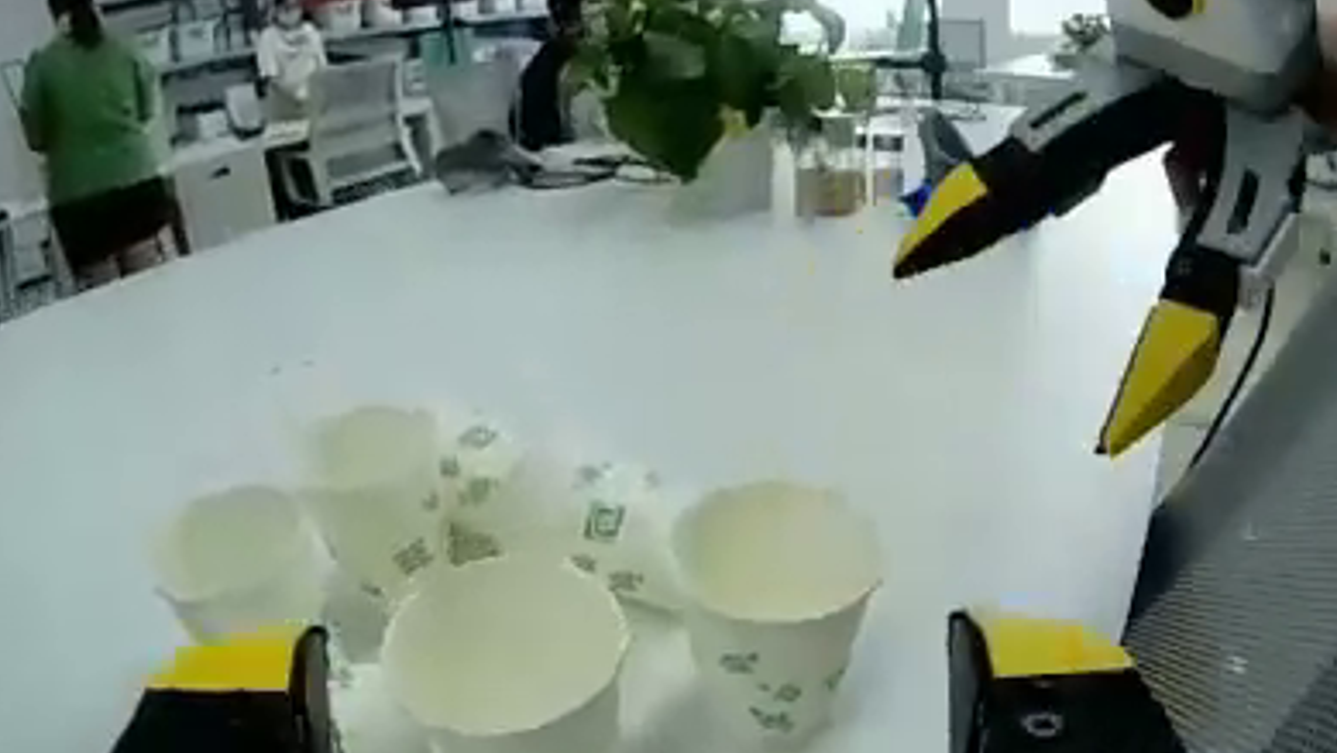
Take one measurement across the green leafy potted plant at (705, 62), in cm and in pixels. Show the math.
Physical size ≈ 27.7 cm
Edges: (617, 136), (782, 0)
Size in pixels = √((782 − 617)² + (136 − 0)²) = 214 px
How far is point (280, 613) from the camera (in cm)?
22.4
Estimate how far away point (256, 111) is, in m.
4.538
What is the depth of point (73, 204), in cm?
183.7
